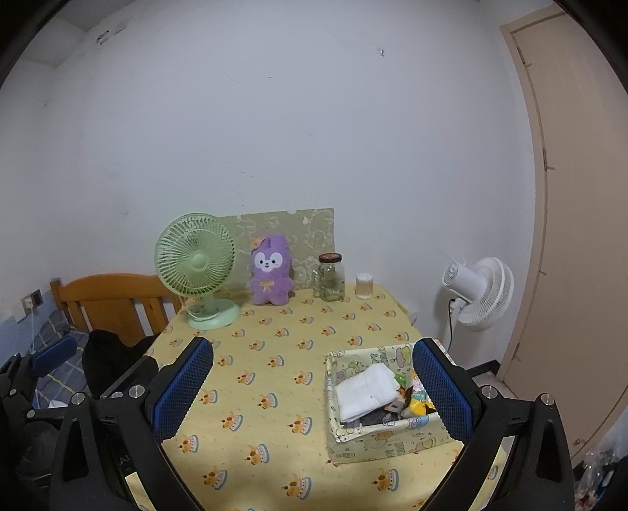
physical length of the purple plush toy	221 millimeters
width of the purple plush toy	121 millimeters
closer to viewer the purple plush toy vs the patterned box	the patterned box
